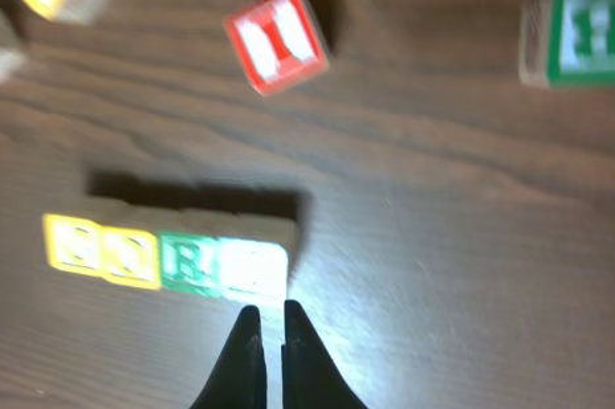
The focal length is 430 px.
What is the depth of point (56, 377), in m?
0.28
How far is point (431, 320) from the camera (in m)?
0.21
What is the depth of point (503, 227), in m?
0.19
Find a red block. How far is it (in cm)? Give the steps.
Pixel: (273, 32)
Edges: (260, 1), (296, 82)
Size in the image = √((296 − 260)² + (82 − 1)²) = 89 px
Real size ≈ 3.2 cm
Depth = focal length × real size / size in the image = 430 × 3.2 / 89 = 15.5 cm
